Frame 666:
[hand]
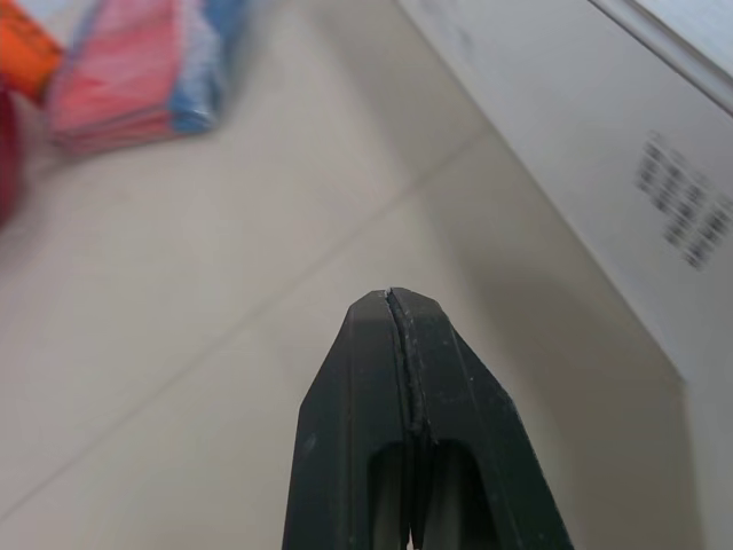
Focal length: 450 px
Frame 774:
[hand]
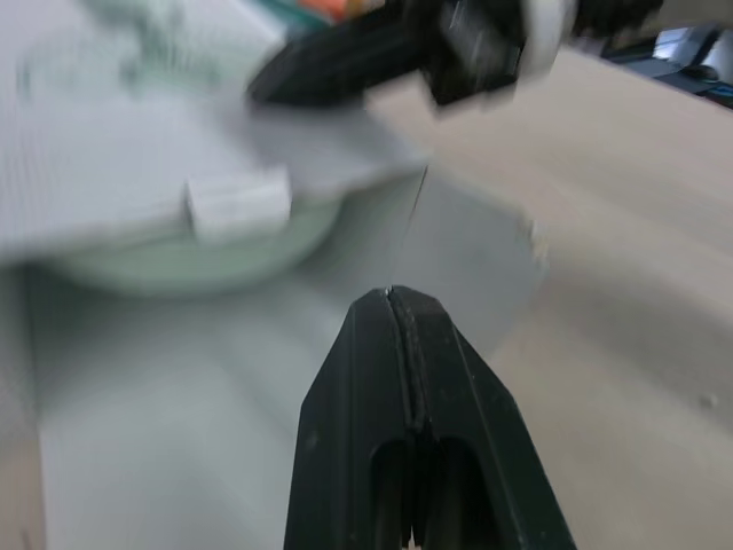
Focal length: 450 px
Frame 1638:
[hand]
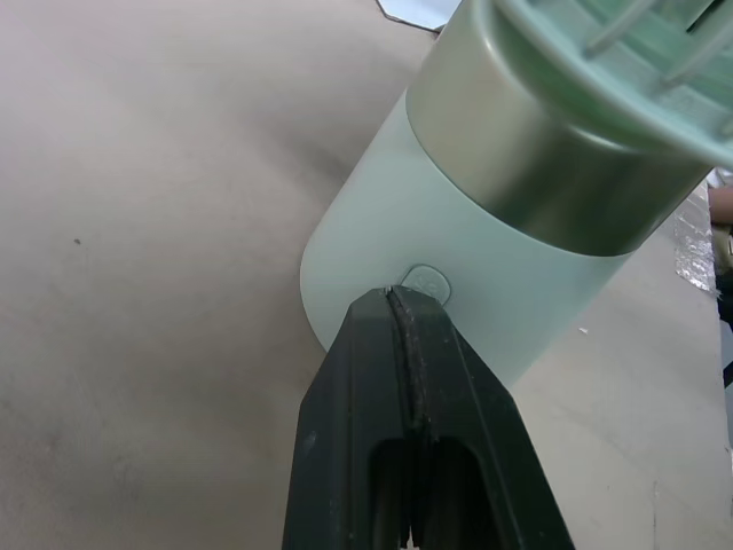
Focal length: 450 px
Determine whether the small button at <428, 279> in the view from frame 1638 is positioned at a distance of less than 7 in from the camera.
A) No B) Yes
B)
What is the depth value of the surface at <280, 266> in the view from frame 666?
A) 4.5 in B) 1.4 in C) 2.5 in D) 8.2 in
D)
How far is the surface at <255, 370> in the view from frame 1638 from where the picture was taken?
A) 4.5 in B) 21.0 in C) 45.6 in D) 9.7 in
A)
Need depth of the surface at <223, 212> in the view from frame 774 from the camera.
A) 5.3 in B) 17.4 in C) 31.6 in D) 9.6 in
A)
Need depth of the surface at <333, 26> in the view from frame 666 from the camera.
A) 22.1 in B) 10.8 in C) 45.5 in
B)
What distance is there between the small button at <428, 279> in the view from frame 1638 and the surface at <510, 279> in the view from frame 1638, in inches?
0.7 in.
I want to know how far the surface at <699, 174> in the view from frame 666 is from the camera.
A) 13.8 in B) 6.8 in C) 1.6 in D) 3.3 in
D)
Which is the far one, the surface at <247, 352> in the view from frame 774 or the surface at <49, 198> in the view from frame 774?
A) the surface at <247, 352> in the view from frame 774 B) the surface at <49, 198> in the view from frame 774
A)
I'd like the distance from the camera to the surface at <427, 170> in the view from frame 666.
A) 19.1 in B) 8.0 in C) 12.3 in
B)
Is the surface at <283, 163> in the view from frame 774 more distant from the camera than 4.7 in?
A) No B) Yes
B)
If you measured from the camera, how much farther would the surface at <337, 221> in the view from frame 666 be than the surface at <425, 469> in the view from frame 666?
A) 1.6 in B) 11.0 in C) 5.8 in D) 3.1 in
C)
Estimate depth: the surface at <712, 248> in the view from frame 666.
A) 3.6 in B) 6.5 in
A)
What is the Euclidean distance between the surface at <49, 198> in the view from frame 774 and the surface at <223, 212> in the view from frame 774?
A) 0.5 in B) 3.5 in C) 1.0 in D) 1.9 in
D)
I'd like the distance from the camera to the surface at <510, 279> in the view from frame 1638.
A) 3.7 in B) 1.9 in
A)
